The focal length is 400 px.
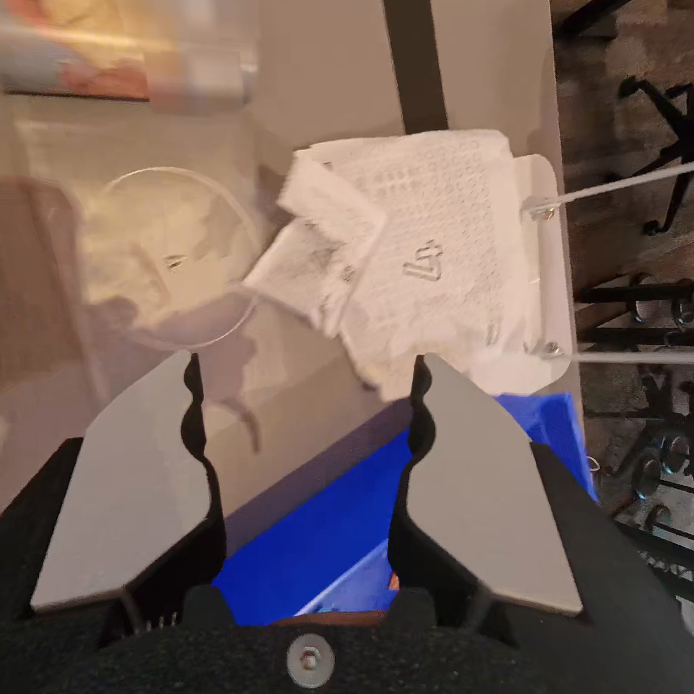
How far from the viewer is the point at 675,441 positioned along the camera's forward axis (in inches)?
96.13

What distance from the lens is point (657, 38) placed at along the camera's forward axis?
209.6 centimetres

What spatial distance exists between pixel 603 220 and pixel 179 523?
2.300 meters

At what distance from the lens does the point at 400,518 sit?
0.071 meters

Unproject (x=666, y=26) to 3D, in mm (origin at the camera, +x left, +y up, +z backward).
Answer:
(-1424, 1425, -2125)

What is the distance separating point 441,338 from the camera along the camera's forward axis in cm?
33.8

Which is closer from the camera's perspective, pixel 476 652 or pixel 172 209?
pixel 476 652

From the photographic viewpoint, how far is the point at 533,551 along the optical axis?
0.221 ft

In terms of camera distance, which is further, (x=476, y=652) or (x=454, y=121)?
(x=454, y=121)

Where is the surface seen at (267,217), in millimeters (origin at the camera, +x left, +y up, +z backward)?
(56, 86, -282)

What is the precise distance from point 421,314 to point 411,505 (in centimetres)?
26.4

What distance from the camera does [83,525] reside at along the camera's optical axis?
63 millimetres

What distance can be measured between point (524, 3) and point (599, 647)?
49.9 centimetres

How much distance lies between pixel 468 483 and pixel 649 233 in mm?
2529

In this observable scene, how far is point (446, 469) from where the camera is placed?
0.271 ft

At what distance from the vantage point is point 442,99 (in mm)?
359

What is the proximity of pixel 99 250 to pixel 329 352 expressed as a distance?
16.8 centimetres

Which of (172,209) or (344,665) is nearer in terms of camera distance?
(344,665)

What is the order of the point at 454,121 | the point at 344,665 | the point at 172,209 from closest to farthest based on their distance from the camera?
the point at 344,665 < the point at 172,209 < the point at 454,121

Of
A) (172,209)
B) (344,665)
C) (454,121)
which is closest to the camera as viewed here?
(344,665)

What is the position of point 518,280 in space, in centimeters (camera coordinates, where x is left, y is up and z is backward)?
(-13.6, 5.0, -34.9)

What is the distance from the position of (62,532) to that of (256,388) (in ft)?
0.731

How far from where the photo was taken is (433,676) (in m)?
0.046
